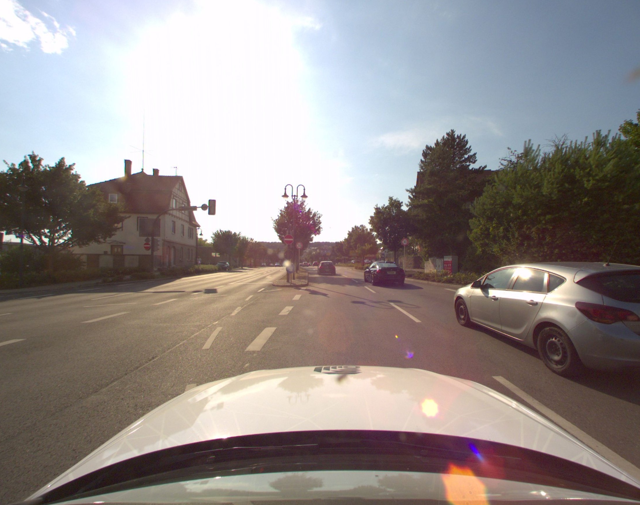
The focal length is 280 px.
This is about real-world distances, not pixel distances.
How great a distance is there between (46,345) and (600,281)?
28.8ft

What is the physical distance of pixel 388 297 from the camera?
1093 centimetres

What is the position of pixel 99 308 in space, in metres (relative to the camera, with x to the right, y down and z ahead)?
(-7.40, 1.89, 9.86)

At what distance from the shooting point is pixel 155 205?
3249 cm

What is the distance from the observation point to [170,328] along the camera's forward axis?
6.70 m

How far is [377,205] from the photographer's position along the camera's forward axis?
27.3 meters

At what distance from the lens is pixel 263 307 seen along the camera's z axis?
360 inches

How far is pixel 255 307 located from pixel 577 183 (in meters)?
14.2

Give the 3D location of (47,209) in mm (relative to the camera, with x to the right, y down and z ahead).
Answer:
(-18634, -2904, 20381)

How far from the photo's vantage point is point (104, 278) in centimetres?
2364

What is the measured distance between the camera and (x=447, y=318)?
6931mm

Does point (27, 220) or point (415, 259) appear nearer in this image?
point (27, 220)

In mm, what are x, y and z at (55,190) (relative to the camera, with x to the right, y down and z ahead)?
(-18814, -4352, 21181)

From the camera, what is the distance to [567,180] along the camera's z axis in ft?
39.5

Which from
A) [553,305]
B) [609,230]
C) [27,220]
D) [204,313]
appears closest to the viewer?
[553,305]

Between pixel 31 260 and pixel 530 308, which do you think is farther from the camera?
pixel 31 260

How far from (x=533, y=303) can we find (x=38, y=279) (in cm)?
2668

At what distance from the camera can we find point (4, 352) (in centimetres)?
509

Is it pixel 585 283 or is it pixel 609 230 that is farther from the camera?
pixel 609 230

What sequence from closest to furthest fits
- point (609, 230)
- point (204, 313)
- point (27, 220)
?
point (204, 313), point (609, 230), point (27, 220)

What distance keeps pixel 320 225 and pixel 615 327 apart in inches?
1108

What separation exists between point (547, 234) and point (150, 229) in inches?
1136

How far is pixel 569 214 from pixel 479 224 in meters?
5.84
